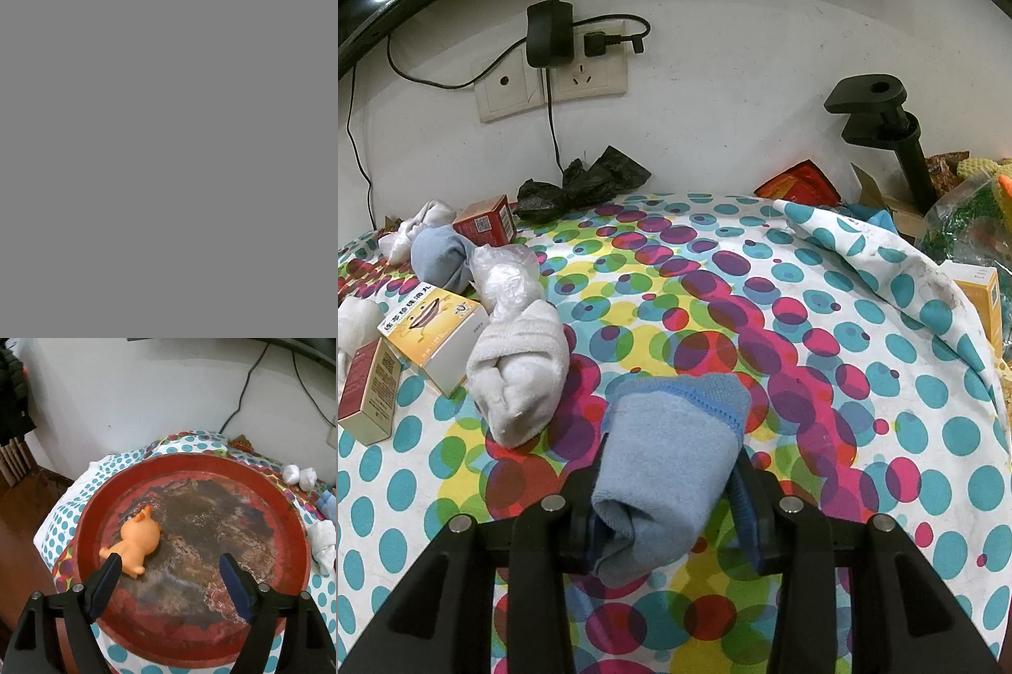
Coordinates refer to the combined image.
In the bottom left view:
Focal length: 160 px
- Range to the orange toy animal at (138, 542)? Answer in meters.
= 0.17
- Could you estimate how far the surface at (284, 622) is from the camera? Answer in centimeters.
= 10
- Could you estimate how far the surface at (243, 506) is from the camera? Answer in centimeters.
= 25
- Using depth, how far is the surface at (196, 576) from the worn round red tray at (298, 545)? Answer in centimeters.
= 15
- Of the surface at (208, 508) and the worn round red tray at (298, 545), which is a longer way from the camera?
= surface at (208, 508)
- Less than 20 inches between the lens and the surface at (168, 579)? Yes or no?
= yes
